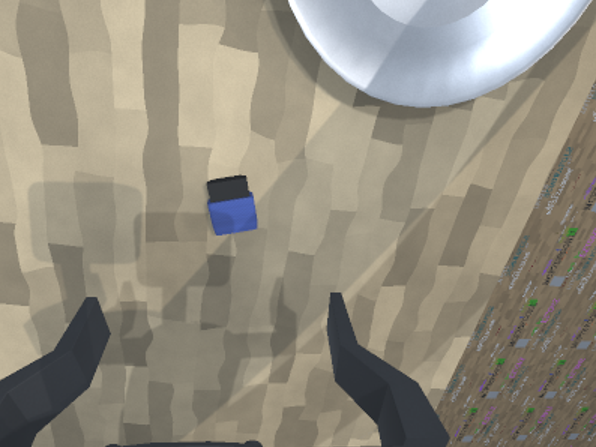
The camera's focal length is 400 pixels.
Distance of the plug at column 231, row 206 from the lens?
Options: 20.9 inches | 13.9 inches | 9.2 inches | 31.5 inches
9.2 inches

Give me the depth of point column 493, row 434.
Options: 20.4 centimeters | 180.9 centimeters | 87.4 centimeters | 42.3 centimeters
180.9 centimeters

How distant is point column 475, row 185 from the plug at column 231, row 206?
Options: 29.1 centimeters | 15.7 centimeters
15.7 centimeters

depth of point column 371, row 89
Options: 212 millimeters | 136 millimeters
212 millimeters

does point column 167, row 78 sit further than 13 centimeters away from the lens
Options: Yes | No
Yes

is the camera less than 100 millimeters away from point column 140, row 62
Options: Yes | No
No

